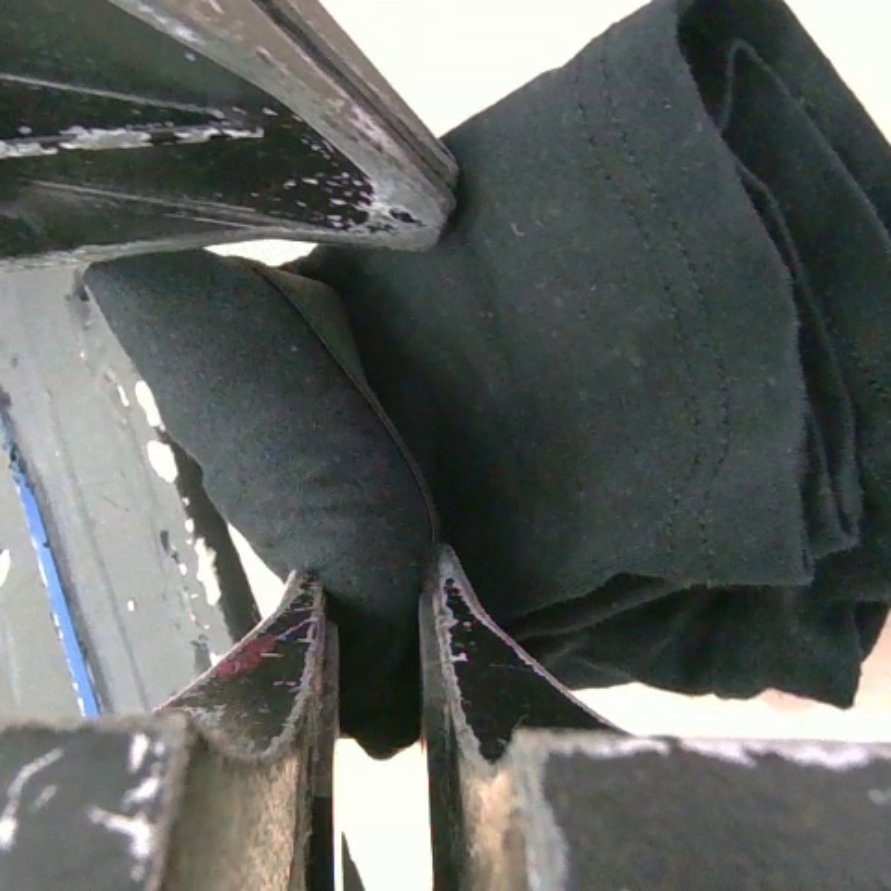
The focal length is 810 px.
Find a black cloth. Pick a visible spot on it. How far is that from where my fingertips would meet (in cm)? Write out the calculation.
Where the fingertips would meet: pixel (391, 561), depth ≈ 14.9 cm
Black cloth: pixel (704, 379), depth ≈ 10.7 cm
Ahead = object depth − fingertip depth = 10.7 − 14.9 = -4.2 cm
Right of the fingertips ≈ 4.3 cm
Down from the fingertips ≈ -3.0 cm
Straight-line distance = √(ahead² + right² + down²) = √((-4.2)² + 4.3² + (-3.0)²) = 6.7 cm
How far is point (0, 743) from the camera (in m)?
0.033
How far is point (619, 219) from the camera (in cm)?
11.2
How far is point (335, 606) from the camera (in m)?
0.115
